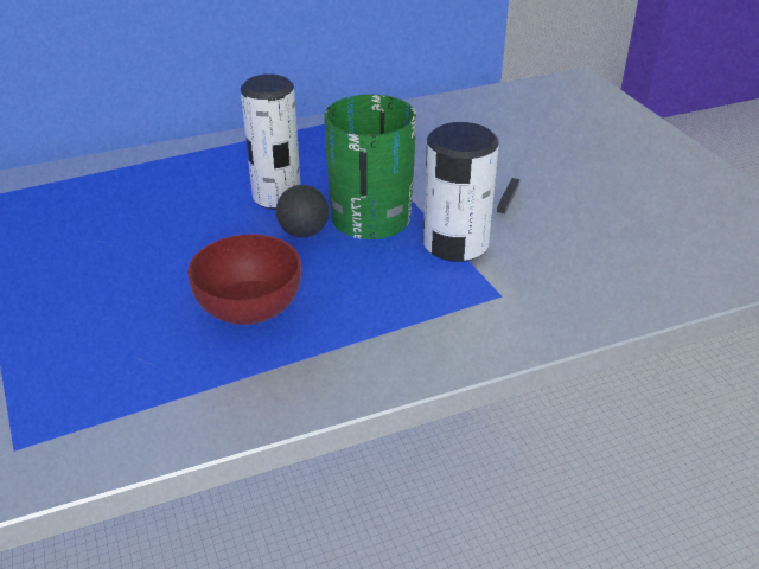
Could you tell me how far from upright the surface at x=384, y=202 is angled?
2°
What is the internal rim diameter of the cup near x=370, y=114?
8 centimetres
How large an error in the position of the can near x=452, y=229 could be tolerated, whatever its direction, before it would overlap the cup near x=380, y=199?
2 centimetres
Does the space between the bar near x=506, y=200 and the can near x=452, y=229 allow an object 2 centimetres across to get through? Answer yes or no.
yes
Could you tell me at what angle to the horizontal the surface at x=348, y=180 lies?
89°
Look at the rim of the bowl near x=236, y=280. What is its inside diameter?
9 centimetres
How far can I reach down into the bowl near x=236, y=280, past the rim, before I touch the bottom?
4 centimetres
